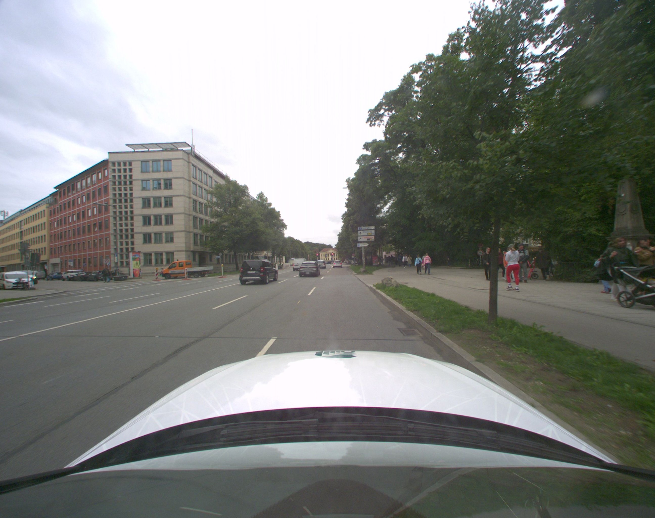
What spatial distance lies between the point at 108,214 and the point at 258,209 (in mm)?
24969

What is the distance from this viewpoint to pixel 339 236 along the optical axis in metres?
53.0

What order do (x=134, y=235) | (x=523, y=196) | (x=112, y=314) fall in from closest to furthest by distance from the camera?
(x=523, y=196)
(x=112, y=314)
(x=134, y=235)

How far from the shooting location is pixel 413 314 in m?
6.08

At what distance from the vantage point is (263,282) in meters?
15.4

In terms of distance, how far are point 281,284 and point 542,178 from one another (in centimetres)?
1403

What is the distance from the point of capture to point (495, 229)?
4.72m

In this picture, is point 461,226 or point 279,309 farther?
point 279,309

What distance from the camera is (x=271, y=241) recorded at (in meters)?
51.0

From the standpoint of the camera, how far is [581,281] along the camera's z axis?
10929 millimetres

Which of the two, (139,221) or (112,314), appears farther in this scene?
(139,221)

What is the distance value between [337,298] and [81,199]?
64.5 m

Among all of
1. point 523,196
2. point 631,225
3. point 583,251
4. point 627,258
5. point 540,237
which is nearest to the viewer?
point 523,196

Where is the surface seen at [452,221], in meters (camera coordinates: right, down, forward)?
(2.96, -0.87, 6.03)

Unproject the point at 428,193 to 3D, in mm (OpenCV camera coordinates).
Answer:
(2172, -1431, 5516)

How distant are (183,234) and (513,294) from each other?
45.7 m

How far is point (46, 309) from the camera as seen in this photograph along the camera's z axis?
9.53 m

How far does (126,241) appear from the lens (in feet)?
136

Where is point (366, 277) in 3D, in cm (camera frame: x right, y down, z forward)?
(286, 167, 2063)

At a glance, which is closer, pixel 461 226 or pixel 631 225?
pixel 461 226

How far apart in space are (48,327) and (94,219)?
54530 millimetres

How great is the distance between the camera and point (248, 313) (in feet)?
23.8

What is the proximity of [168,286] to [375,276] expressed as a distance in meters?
16.9
